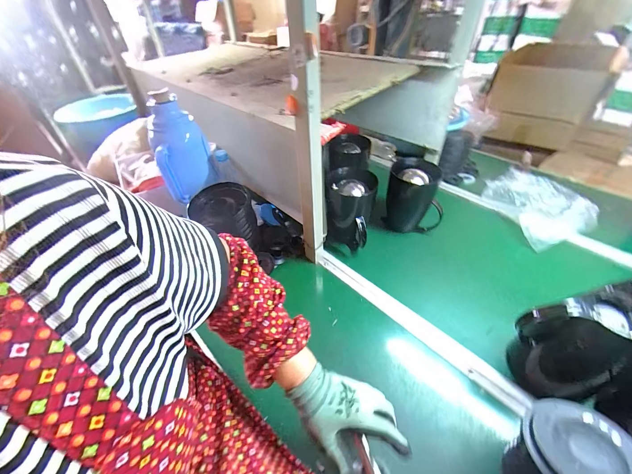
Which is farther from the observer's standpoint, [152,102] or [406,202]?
[406,202]

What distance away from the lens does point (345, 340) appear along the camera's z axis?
575 mm

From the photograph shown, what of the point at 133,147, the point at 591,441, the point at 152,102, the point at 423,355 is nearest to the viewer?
the point at 591,441

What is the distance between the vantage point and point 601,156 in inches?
55.72

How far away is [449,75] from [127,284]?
3.061 ft

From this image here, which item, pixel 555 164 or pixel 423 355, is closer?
pixel 423 355

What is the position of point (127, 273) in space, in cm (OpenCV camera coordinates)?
(-13.6, 2.7, 20.0)

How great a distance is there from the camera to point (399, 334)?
1.906 ft

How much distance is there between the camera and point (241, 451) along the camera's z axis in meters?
0.36

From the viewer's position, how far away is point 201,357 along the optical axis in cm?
44.5

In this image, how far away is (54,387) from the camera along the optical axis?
16.1 cm

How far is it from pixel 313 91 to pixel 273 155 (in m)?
0.28

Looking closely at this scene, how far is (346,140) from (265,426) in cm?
76.5

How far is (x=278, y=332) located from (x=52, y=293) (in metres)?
0.26

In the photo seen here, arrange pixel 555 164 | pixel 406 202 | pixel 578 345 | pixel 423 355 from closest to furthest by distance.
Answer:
1. pixel 578 345
2. pixel 423 355
3. pixel 406 202
4. pixel 555 164

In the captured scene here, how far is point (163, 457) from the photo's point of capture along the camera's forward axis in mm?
218

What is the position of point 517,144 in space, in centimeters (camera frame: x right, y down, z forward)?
(110.8, -51.0, 152.1)

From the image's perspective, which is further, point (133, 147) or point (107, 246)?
point (133, 147)

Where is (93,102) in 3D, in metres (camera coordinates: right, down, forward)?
(-1.119, -0.676, 1.391)

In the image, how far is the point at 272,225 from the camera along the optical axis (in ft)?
2.61

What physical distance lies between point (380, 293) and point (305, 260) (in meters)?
0.21

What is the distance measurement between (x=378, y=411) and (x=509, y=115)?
1.65 metres

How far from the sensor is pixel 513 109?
4.711 ft
